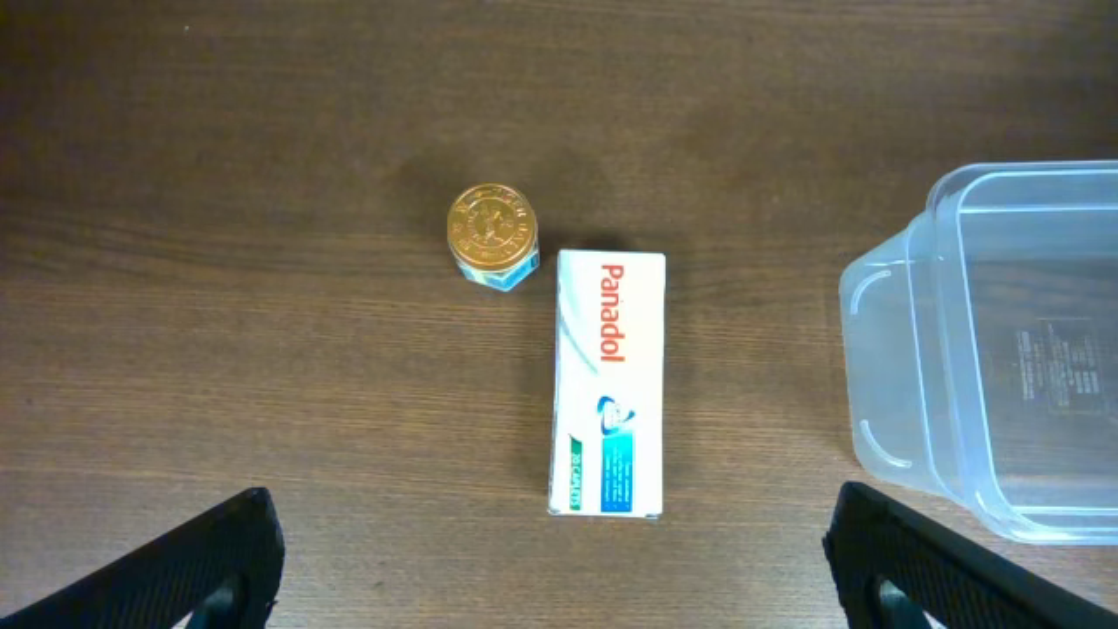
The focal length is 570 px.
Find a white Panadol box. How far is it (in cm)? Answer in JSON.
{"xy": [607, 437], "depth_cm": 25.4}
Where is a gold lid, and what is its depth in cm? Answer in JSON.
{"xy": [491, 219], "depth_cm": 24.8}
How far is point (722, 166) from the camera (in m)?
0.310
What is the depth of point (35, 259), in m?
0.296
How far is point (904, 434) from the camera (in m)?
0.232
